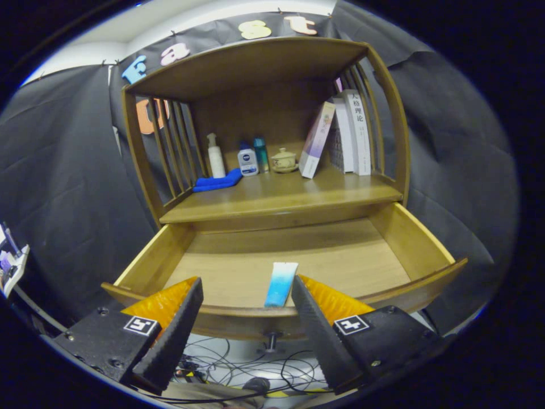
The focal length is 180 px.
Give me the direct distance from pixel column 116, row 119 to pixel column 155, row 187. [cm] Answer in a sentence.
A straight line from pixel column 116, row 119 to pixel column 155, row 187 would be 102.7 cm long.
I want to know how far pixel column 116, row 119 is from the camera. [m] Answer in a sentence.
The z-distance from the camera to pixel column 116, row 119 is 0.719 m.
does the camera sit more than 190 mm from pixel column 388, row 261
yep
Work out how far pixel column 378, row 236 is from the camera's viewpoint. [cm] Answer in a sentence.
Along the camera's viewing axis, pixel column 378, row 236 is 37.0 cm out.
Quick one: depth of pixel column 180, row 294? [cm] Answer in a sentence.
Measured from the camera, pixel column 180, row 294 is 10.1 cm away.
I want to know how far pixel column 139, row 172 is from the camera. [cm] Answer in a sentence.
Relative to the camera, pixel column 139, row 172 sits at a depth of 29.8 cm.
